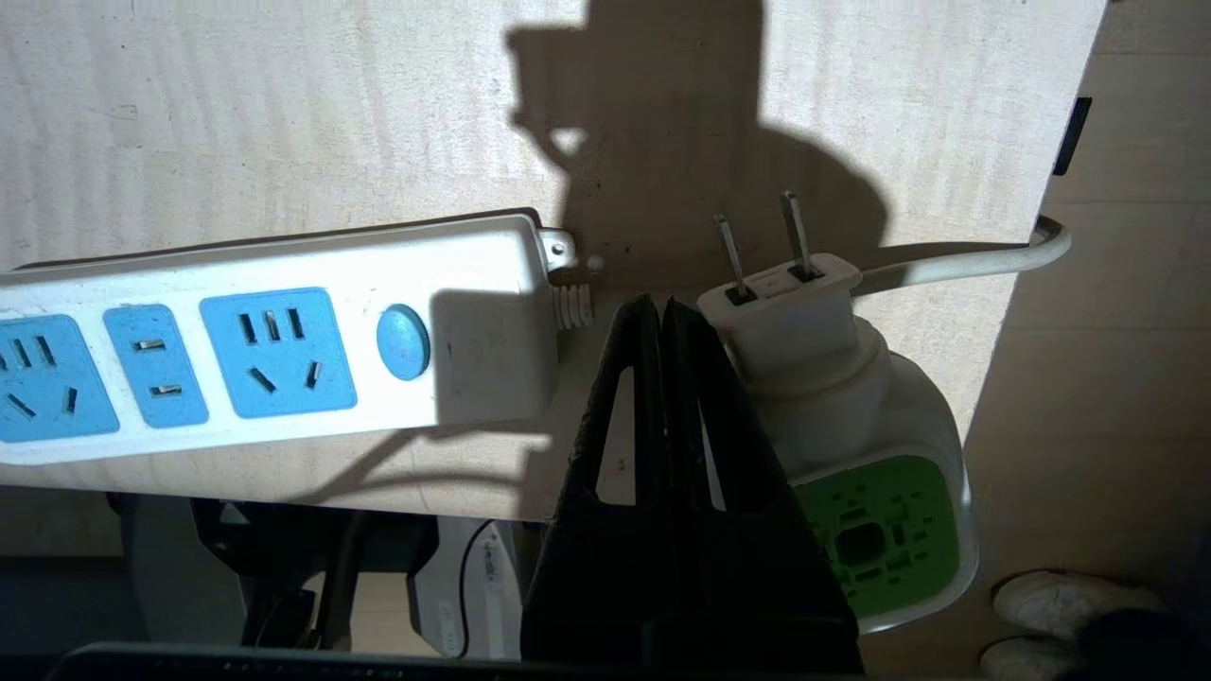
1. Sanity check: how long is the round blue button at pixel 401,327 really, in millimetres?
21 millimetres
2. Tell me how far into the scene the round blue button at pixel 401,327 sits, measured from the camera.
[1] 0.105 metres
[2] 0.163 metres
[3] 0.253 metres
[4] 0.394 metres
[2] 0.163 metres
